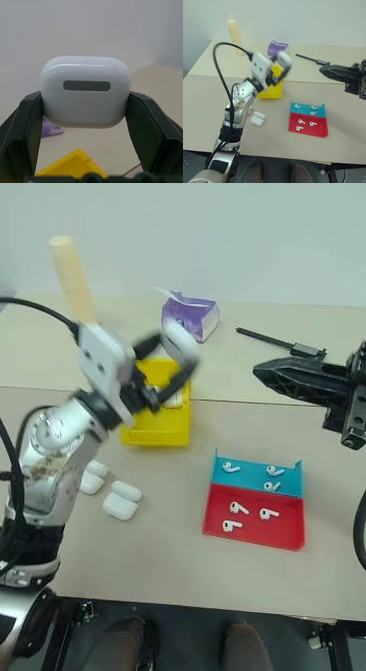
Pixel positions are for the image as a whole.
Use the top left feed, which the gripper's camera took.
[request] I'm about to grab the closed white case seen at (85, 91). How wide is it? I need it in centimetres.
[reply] 4.8 centimetres
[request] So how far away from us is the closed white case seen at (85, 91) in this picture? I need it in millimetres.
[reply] 84 millimetres
